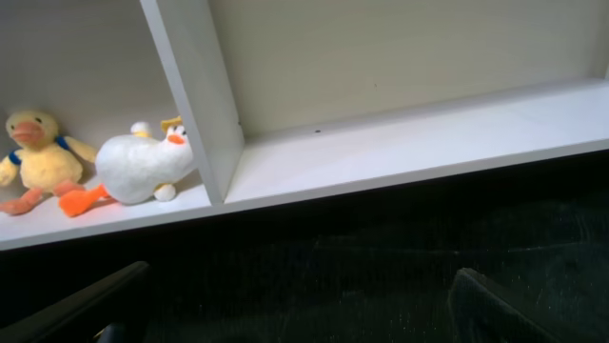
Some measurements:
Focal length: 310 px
Fingertips to the white divider @ (195, 95): how far, in centimeters?
Answer: roughly 24.2 cm
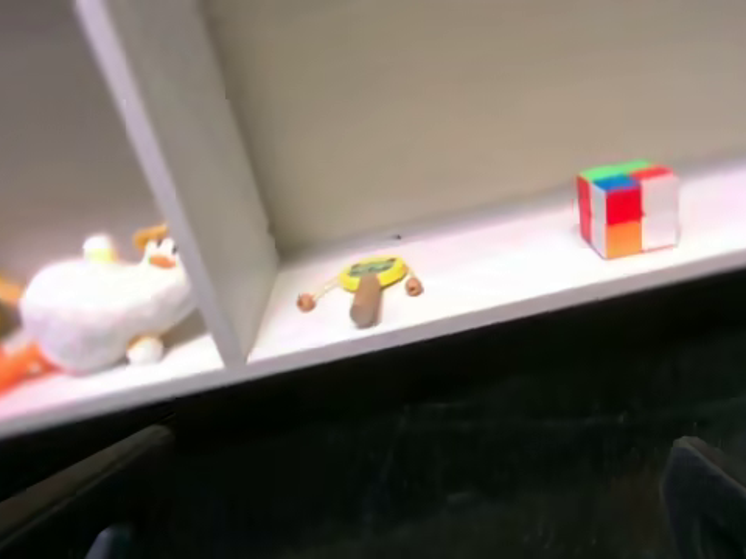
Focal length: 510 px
Fingertips to the white plush duck: how far, in centimeters?
Answer: roughly 29.0 cm
